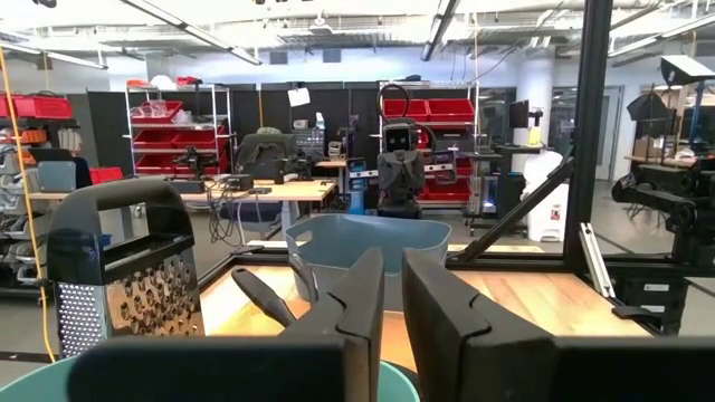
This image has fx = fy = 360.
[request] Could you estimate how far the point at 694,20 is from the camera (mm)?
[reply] 4101 mm
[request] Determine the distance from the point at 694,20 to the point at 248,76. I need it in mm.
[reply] 5383 mm
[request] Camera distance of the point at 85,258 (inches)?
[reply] 10.6 in
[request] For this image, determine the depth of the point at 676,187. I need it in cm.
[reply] 74.5 cm
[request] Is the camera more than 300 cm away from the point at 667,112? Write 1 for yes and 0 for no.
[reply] 1
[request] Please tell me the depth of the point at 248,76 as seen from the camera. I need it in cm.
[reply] 485.1 cm
